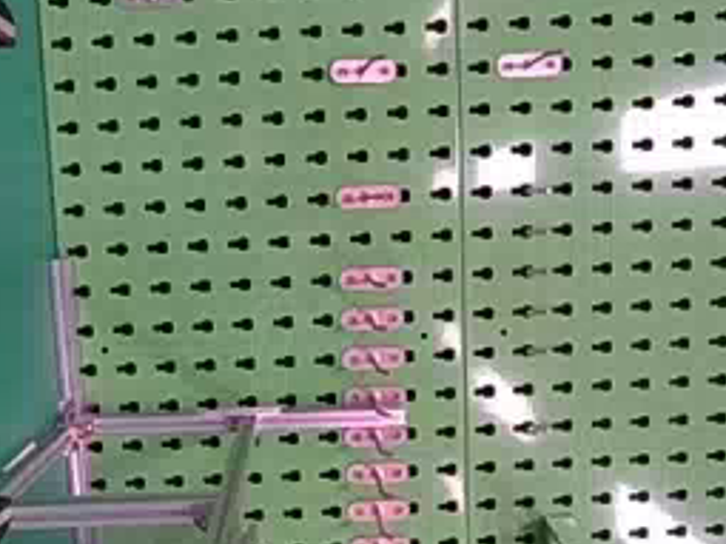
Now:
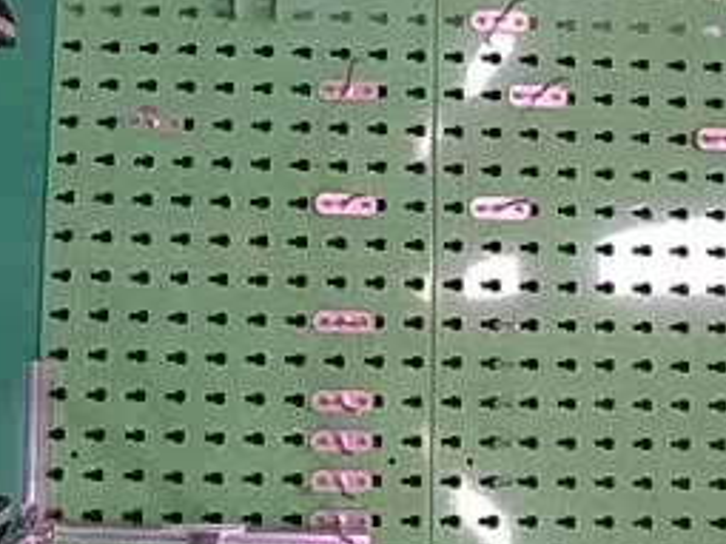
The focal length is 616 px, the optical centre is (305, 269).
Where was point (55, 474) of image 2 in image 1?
[88, 370]
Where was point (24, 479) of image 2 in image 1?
[57, 378]
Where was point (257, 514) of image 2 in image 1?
[292, 395]
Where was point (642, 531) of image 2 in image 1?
[677, 389]
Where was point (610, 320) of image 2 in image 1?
[648, 179]
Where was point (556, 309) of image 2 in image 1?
[591, 170]
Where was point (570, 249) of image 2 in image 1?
[606, 105]
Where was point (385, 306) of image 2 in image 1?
[410, 178]
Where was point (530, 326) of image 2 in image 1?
[564, 190]
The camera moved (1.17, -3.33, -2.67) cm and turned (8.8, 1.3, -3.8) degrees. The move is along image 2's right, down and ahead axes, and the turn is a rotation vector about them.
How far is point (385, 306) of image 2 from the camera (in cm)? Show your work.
In image 1: (410, 178)
Lens distortion: small
With the camera's turn undone = (410, 178) rotated by (-8.8, -1.3, 3.8) degrees = (397, 280)
Shift in y = 280 − 306 = -26 px
Pixels from centre = 280 − 269 = 11 px
Depth = (focal length × move down − pixels from centre × move ahead) ÷ shift = (616 × (-3.33) − 11 × (-2.67)) ÷ (-26) = (-2051.28 − (-29.37)) ÷ (-26) = -2021.91 ÷ (-26) = 77.8 cm
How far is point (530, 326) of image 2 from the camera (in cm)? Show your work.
In image 1: (564, 190)
Lens distortion: small
With the camera's turn undone = (564, 190) rotated by (-8.8, -1.3, 3.8) degrees = (548, 302)
Shift in y = 302 − 326 = -24 px
Pixels from centre = 302 − 269 = 33 px
Depth = (focal length × move down − pixels from centre × move ahead) ÷ shift = (616 × (-3.33) − 33 × (-2.67)) ÷ (-24) = (-2051.28 − (-88.11)) ÷ (-24) = -1963.17 ÷ (-24) = 81.8 cm
